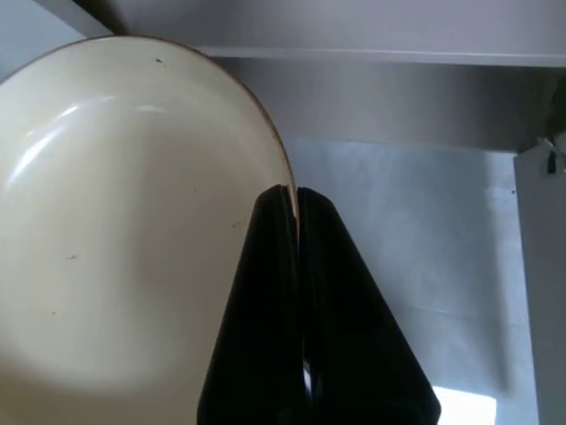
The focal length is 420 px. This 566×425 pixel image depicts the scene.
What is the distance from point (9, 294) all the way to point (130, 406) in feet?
0.22

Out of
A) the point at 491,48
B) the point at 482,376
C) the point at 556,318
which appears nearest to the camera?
the point at 491,48

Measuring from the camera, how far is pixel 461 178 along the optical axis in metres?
0.69

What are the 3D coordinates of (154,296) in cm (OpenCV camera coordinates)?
(-5.4, 3.5, 17.6)

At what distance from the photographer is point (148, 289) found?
0.18m

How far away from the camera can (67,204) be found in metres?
0.18

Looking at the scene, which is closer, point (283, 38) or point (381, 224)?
point (283, 38)

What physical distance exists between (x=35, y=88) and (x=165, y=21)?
0.797ft

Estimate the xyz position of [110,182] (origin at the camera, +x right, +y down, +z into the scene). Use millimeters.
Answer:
(-75, -13, 182)

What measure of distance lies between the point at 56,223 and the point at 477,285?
0.66m

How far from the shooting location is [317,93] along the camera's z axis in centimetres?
63.1

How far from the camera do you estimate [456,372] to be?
695 millimetres

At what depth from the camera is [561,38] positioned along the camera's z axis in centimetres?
31.2

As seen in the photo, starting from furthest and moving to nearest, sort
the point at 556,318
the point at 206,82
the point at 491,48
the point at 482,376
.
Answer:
1. the point at 482,376
2. the point at 556,318
3. the point at 491,48
4. the point at 206,82

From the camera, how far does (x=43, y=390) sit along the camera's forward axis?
0.527ft

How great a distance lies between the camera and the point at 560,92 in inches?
19.89

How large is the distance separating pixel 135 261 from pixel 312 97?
1.653ft

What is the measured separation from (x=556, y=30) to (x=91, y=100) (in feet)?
1.04

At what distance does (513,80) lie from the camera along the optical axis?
578 millimetres

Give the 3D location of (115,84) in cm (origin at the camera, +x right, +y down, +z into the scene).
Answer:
(-7.0, -5.4, 17.5)

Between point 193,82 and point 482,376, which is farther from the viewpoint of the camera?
point 482,376

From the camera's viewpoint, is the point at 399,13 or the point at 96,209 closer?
the point at 96,209

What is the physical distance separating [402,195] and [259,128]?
0.60m
